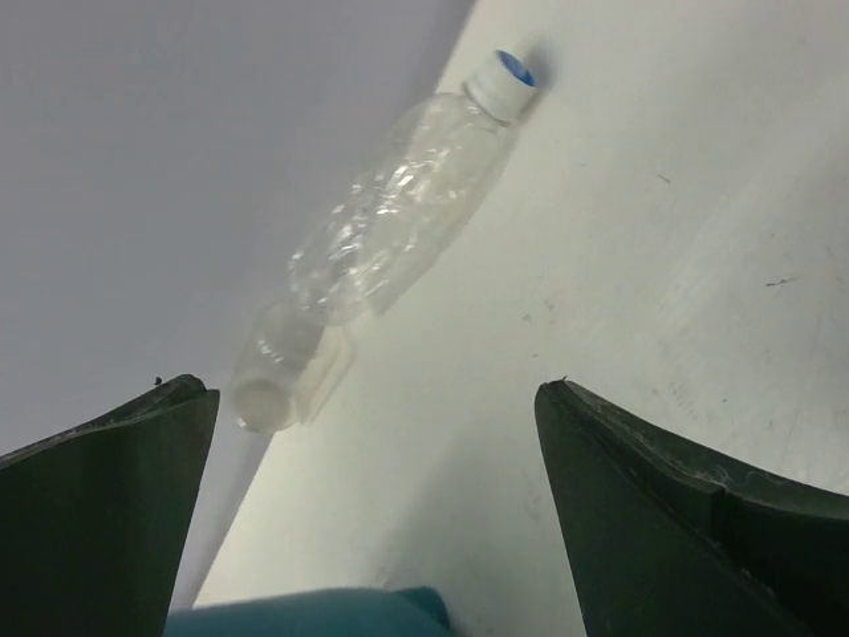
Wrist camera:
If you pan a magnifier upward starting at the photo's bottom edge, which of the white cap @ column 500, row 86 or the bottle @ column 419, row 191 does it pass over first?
the bottle

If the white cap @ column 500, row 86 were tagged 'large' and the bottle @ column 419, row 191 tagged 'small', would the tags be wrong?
yes

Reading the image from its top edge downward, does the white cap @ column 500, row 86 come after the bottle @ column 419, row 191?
no

